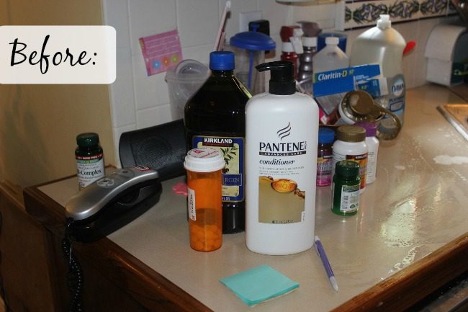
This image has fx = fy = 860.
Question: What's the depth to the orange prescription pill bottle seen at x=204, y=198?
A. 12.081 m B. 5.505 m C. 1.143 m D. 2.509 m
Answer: C. 1.143 m

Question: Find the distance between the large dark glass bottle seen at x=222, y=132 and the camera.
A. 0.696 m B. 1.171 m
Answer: B. 1.171 m

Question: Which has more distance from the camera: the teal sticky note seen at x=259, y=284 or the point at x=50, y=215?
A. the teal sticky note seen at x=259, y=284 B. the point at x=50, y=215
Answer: B. the point at x=50, y=215

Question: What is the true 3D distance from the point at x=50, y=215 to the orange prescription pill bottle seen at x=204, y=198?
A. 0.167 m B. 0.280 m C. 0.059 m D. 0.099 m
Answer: B. 0.280 m

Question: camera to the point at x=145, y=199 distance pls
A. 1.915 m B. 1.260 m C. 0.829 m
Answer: B. 1.260 m

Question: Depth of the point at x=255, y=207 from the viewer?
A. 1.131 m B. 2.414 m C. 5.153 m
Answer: A. 1.131 m

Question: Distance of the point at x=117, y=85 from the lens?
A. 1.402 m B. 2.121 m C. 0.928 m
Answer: A. 1.402 m

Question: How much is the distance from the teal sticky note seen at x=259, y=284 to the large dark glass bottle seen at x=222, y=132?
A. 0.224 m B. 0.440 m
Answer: A. 0.224 m

